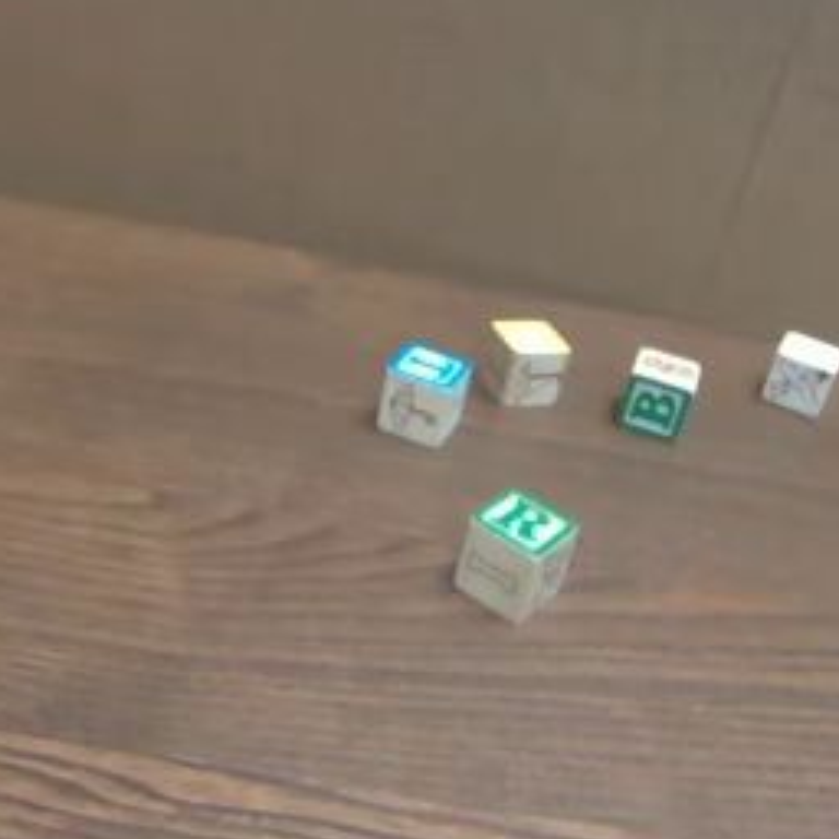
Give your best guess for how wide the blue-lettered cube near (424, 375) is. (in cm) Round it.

3 cm

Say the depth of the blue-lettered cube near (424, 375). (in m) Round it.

0.45 m

